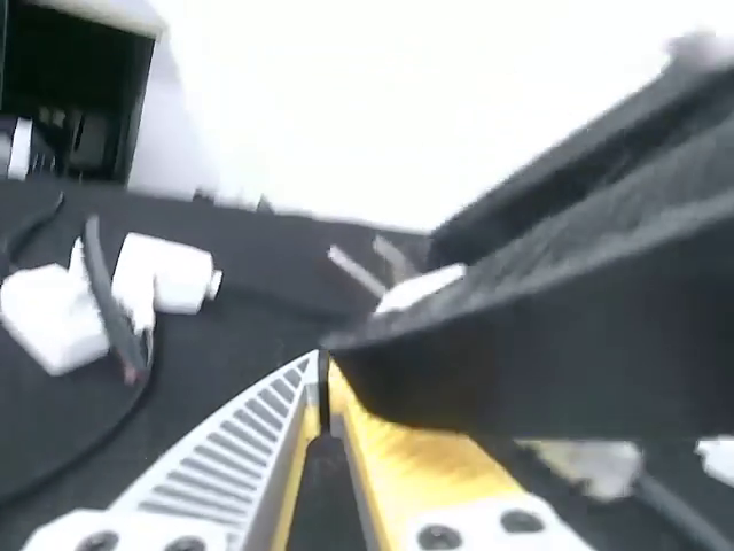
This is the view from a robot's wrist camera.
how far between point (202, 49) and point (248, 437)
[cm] ~166.7 cm
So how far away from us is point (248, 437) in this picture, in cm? ~10.0 cm
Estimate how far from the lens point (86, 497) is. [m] ~0.190 m
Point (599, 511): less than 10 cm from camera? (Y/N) N
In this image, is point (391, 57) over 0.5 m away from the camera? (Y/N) Y
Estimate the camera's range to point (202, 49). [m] ~1.556 m
